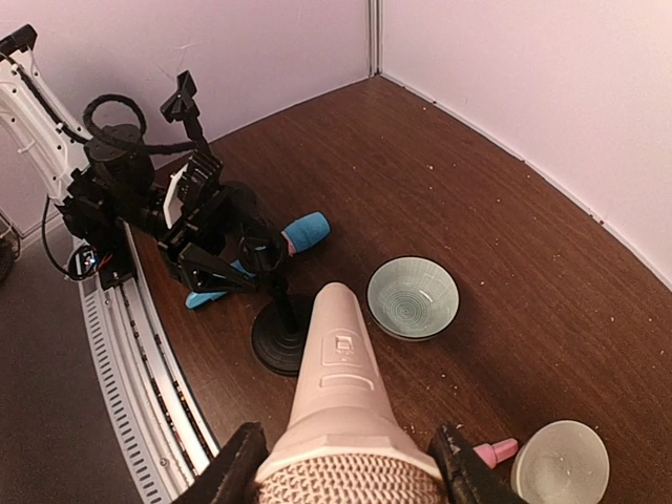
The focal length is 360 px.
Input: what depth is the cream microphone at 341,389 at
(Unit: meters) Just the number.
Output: 0.100
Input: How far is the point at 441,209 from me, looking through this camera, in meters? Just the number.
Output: 0.571
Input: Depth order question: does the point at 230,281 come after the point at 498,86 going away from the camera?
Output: No
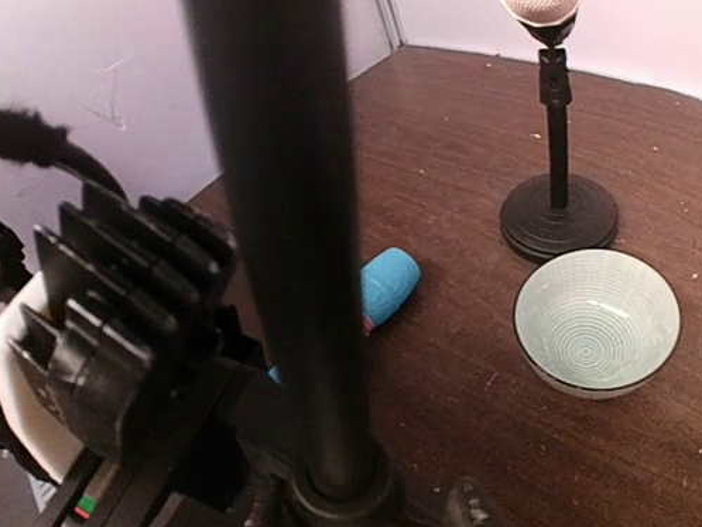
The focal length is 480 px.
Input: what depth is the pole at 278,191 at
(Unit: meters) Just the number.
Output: 0.041
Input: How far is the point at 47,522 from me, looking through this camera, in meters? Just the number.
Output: 0.093
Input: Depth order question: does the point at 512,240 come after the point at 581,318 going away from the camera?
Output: Yes
